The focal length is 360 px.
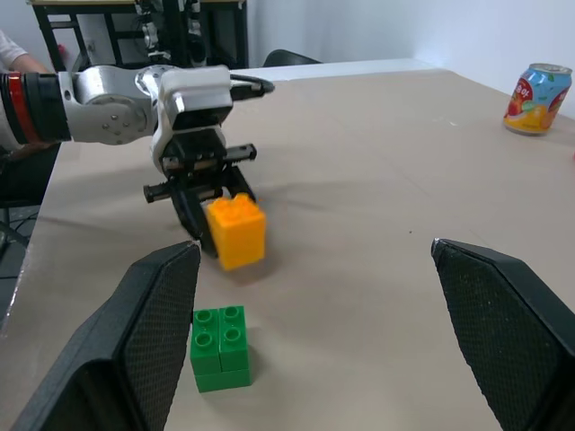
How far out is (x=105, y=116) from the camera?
0.29m

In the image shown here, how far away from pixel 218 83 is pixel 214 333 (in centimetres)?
16.7

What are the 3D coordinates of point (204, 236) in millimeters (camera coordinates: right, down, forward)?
(-59, 17, 270)

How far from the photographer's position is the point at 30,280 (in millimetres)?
276

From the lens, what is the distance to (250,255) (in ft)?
0.90

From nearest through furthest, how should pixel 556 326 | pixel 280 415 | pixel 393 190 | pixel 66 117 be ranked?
pixel 556 326 < pixel 280 415 < pixel 66 117 < pixel 393 190

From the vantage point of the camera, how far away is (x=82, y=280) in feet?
0.91

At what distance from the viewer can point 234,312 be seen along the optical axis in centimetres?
20.9

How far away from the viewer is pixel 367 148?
477mm

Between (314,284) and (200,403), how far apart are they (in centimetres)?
11.6

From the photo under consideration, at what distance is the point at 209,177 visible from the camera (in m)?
0.31

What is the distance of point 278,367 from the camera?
22.2 centimetres

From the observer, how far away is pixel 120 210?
0.35 metres

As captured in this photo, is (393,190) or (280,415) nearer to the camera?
(280,415)

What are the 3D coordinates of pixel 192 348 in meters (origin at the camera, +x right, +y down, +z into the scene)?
(-0.049, 0.074, 0.194)

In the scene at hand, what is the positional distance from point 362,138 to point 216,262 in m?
0.30

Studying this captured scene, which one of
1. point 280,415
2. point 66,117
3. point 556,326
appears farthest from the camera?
point 66,117

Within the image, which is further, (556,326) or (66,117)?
(66,117)

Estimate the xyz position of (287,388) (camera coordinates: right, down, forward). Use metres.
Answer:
(0.003, 0.104, 0.212)

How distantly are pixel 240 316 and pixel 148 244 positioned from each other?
0.466ft

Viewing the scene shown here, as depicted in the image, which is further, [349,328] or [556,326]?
[349,328]

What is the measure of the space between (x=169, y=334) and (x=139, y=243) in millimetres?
256

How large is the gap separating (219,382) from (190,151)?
164mm
